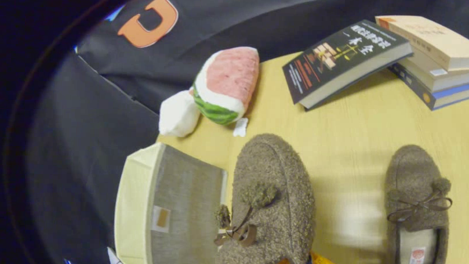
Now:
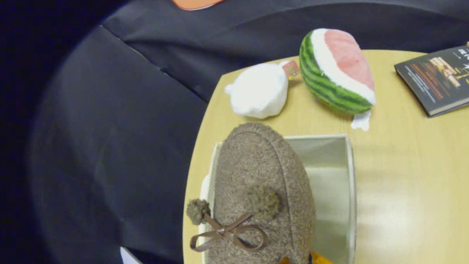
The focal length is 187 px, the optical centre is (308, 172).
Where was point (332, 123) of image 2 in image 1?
[221, 134]
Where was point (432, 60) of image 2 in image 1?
[316, 49]
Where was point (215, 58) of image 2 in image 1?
[171, 86]
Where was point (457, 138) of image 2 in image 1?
[342, 126]
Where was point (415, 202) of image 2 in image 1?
hidden
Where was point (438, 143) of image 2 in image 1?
[311, 136]
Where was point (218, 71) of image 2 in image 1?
hidden
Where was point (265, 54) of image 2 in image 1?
hidden
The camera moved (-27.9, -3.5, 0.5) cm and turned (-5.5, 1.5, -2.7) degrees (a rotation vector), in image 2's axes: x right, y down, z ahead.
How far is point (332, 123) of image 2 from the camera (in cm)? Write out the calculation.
In image 1: (221, 134)
Lens distortion: too large to triangulate
Estimated depth ≈ 39.8 cm
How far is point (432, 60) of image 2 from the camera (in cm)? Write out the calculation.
In image 1: (316, 49)
Lens distortion: too large to triangulate
Estimated depth ≈ 29.7 cm
